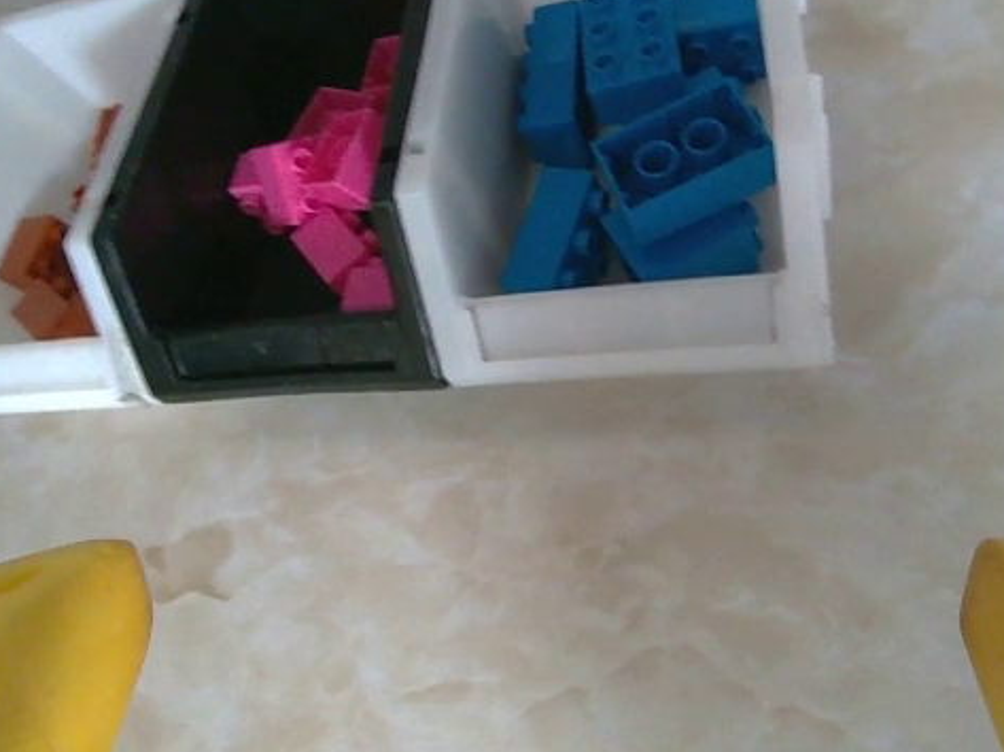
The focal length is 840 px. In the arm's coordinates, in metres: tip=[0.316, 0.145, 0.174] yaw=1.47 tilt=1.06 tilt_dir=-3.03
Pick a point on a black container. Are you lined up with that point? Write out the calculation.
Black container: at (215, 279)
Spot straight below the gripper: (760, 709)
Gap right in the image: about -0.190 m
Gap up in the image: about 0.156 m
Image right, in the arm's axes = (cos(yaw), sin(yaw)) = (cos(1.47), sin(1.47)) = (0.101, 0.995)
Image up, in the arm's axes = (-sin(yaw), cos(yaw)) = (-0.995, 0.101)
Move = gap right * image right + gap up * image up = -0.190 * (0.101, 0.995) + 0.156 * (-0.995, 0.101) = (-0.174, -0.173) m
New position = tip + move = (0.316, 0.145) + (-0.174, -0.173) = (0.142, -0.028) m
Length of the move = sqrt((-0.174)^2 + (-0.173)^2) = 0.245 m
Lined up (within 0.02 m)? 0.245 >= 0.02, so no
